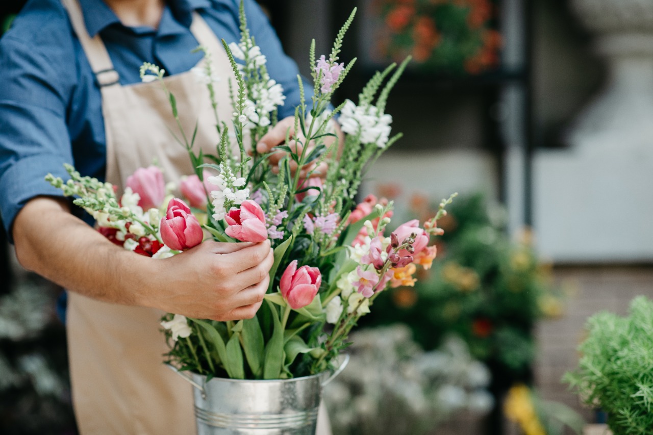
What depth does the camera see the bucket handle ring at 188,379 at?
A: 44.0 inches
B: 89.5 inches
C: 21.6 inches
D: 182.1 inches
A

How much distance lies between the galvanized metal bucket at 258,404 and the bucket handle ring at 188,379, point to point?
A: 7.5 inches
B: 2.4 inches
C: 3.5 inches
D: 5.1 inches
C

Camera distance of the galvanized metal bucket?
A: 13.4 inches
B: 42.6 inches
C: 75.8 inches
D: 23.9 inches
B

